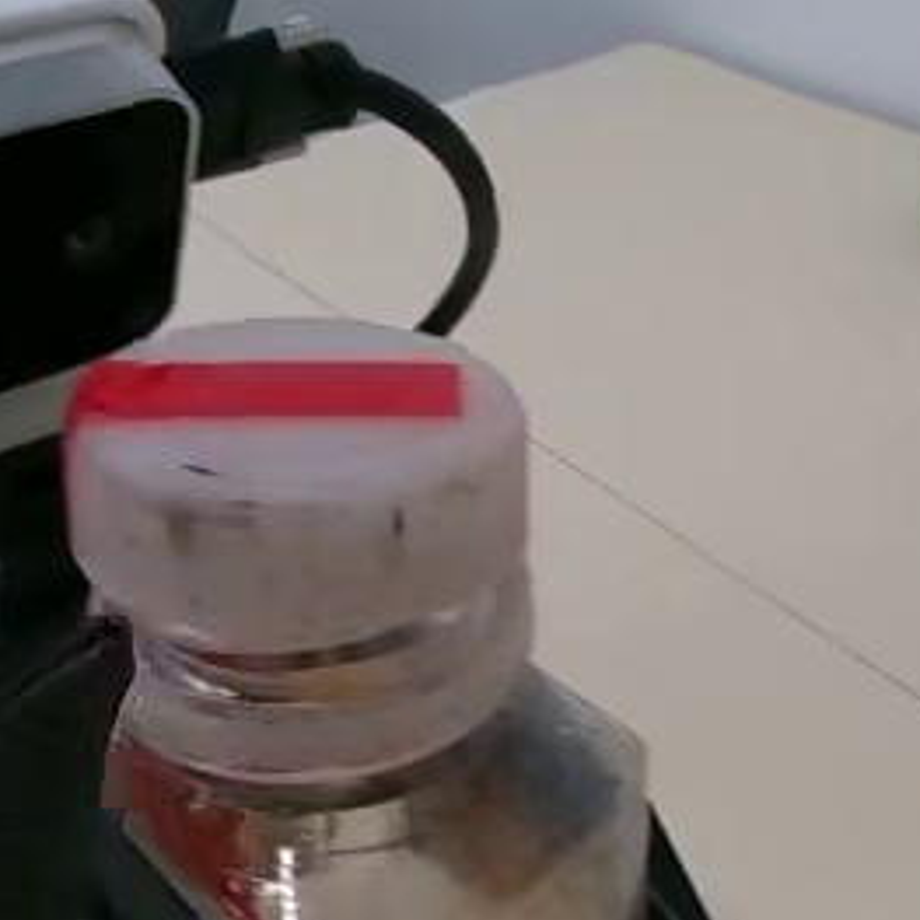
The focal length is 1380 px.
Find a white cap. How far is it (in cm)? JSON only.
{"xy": [295, 484], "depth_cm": 10.1}
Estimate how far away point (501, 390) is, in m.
0.11
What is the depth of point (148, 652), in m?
0.11
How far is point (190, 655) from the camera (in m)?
0.11
